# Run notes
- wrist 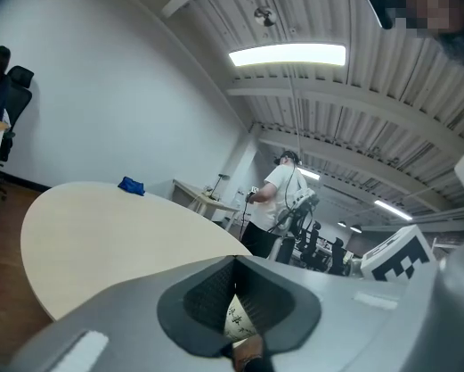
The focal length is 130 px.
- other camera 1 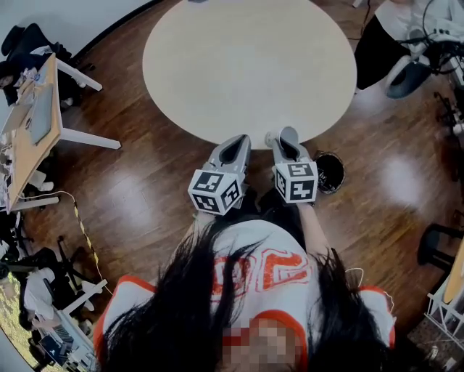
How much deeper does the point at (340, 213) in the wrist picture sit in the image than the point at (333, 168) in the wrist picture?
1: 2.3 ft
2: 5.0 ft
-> 1: 2.3 ft
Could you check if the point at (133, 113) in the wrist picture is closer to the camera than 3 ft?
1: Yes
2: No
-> 2: No
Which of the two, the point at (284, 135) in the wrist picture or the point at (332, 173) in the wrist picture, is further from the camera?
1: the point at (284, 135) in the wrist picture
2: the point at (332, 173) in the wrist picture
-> 2: the point at (332, 173) in the wrist picture
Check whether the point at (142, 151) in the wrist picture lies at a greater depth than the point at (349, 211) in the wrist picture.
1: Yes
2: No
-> 2: No
